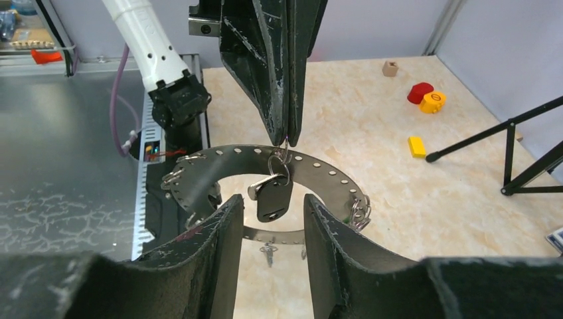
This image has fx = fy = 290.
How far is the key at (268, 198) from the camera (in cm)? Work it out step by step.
Physical size ≈ 2.1 cm
Endpoints: (257, 198), (290, 198)
Size in the image = 290 − 257 = 33 px
Distance = focal length × physical size / size in the image = 290 × 2.1 / 33 = 18.5 cm
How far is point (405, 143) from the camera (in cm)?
63.4
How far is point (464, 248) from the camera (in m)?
0.489
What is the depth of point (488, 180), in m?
0.589
